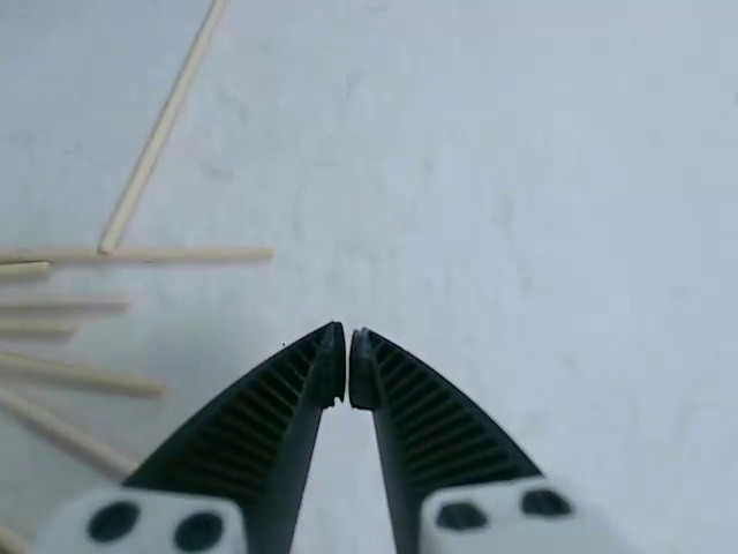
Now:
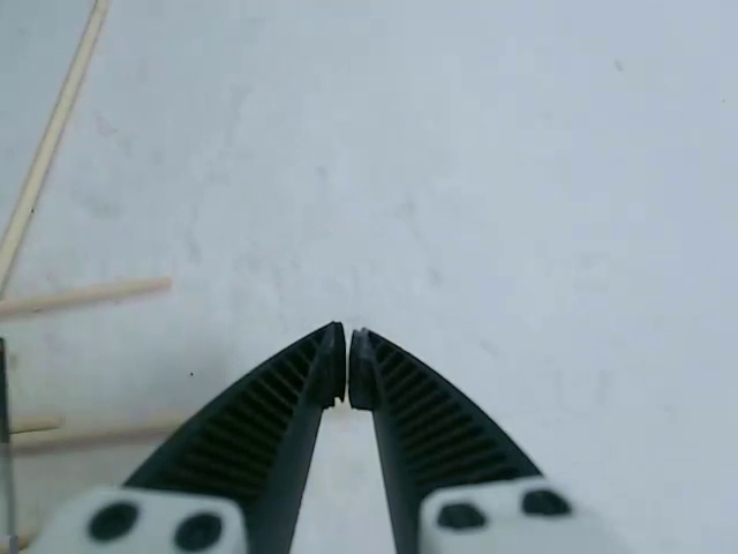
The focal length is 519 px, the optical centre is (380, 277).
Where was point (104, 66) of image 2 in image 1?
[229, 34]
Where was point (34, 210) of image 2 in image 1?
[154, 166]
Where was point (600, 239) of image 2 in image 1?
[695, 271]
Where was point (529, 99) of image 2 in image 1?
[642, 117]
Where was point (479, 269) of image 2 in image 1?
[567, 283]
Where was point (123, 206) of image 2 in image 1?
[236, 173]
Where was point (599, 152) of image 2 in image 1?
[706, 181]
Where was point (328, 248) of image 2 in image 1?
[421, 241]
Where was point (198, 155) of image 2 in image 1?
[309, 133]
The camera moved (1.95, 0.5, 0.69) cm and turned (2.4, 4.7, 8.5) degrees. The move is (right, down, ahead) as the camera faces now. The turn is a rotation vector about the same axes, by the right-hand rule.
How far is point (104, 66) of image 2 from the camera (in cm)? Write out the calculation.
Match in image 1: (229, 34)
Lens distortion: small
With the camera's turn undone = (229, 34) rotated by (-2.4, -4.7, -8.5) degrees = (151, 81)
Parallax in x = 151 − 104 = 47 px
Pixels from centre = 151 − 380 = -229 px
Depth = (focal length × move right − pixels from centre × move ahead) ÷ parallax = (519 × 1.95 − (-229) × 0.69) ÷ 47 = (1012.05 − (-158.01)) ÷ 47 = 1170.06 ÷ 47 = 24.9 cm
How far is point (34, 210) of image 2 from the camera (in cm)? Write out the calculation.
Match in image 1: (154, 166)
Lens distortion: small
With the camera's turn undone = (154, 166) rotated by (-2.4, -4.7, -8.5) degrees = (90, 223)
Parallax in x = 90 − 34 = 56 px
Pixels from centre = 90 − 380 = -290 px
Depth = (focal length × move right − pixels from centre × move ahead) ÷ parallax = (519 × 1.95 − (-290) × 0.69) ÷ 56 = (1012.05 − (-200.1)) ÷ 56 = 1212.15 ÷ 56 = 21.6 cm
